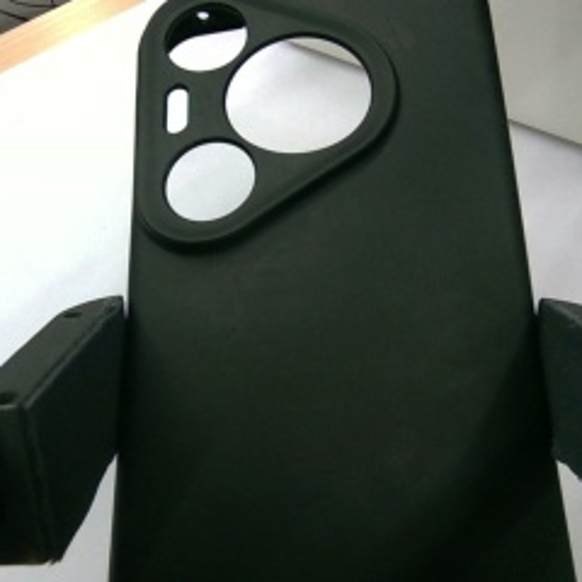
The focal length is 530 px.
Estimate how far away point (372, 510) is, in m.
0.079
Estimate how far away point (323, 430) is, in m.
0.082
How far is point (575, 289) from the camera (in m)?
0.231
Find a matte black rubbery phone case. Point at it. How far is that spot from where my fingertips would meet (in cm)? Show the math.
Where the fingertips would meet: at (331, 326), depth ≈ 11.4 cm
Matte black rubbery phone case: at (333, 432), depth ≈ 8.2 cm
Ahead = object depth − fingertip depth = 8.2 − 11.4 = -3.2 cm
Right of the fingertips ≈ -0.2 cm
Down from the fingertips ≈ 1.4 cm
Total distance = √(ahead² + right² + down²) = √((-3.2)² + (-0.2)² + 1.4²) = 3.5 cm
